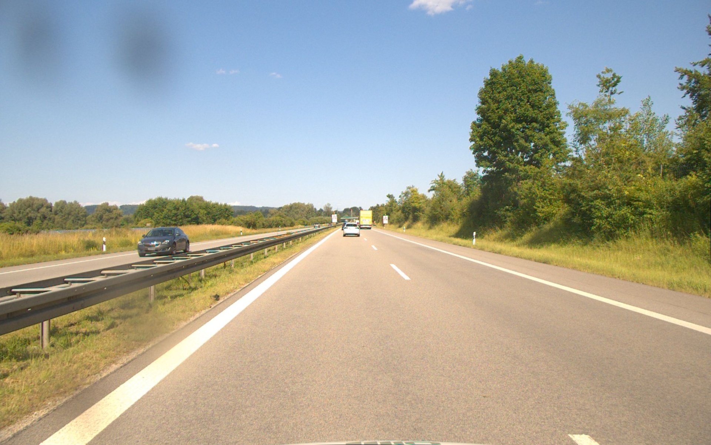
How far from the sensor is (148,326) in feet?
26.6

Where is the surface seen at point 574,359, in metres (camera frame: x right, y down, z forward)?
(2.41, 1.51, 6.77)

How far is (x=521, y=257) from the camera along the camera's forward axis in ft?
85.3

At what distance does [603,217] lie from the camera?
2805 cm

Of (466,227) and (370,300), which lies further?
(466,227)

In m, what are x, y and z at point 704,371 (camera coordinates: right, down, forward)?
(3.58, 1.51, 6.24)

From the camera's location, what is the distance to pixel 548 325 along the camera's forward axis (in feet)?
29.5

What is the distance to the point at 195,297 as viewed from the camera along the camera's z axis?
1137 centimetres

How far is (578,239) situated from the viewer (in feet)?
99.0

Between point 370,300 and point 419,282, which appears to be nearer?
point 370,300

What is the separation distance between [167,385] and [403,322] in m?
4.36

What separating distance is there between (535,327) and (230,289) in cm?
687

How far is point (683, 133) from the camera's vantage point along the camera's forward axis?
3159 cm

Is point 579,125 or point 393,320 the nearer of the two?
point 393,320

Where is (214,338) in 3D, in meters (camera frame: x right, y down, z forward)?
(-1.86, 1.45, 7.59)

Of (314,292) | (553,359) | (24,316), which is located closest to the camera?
(24,316)

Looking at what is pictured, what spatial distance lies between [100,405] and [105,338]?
282 centimetres

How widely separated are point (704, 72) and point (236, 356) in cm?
4318

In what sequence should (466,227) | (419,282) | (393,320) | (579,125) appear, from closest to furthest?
1. (393,320)
2. (419,282)
3. (579,125)
4. (466,227)

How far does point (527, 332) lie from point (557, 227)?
28.3 meters

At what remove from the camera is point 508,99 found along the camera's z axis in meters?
45.2

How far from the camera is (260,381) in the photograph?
572cm

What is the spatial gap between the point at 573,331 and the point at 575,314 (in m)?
1.72
